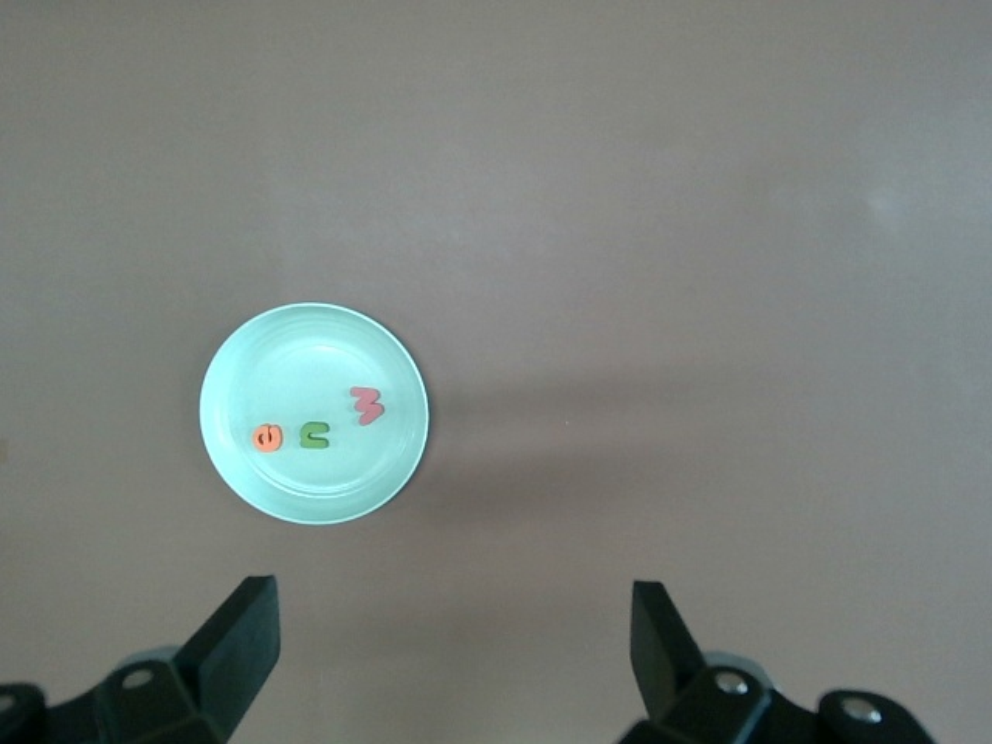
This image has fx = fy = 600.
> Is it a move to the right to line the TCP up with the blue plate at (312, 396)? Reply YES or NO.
NO
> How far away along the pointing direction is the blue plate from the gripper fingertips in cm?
38.4
